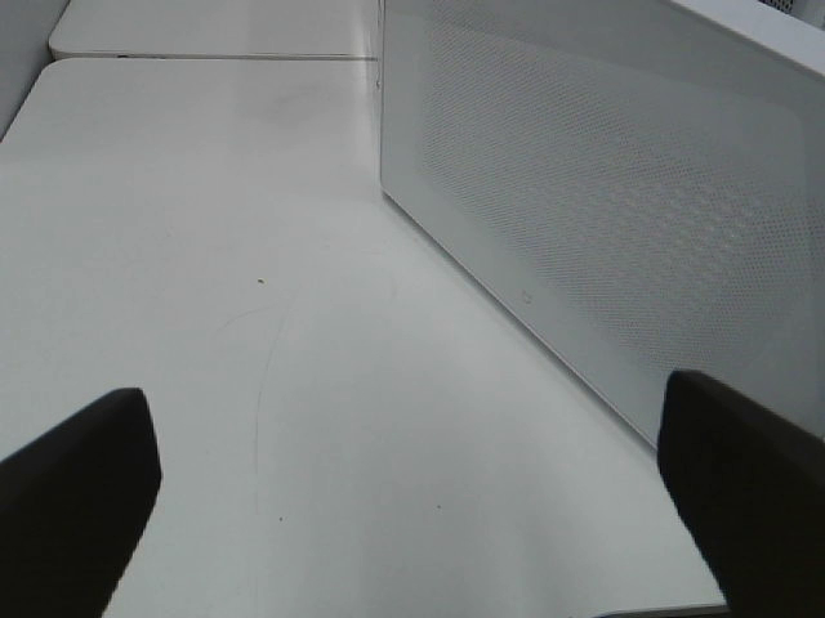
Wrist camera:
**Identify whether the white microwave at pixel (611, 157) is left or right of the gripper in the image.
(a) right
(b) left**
a

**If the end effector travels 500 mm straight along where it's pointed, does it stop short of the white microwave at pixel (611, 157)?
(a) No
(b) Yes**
a

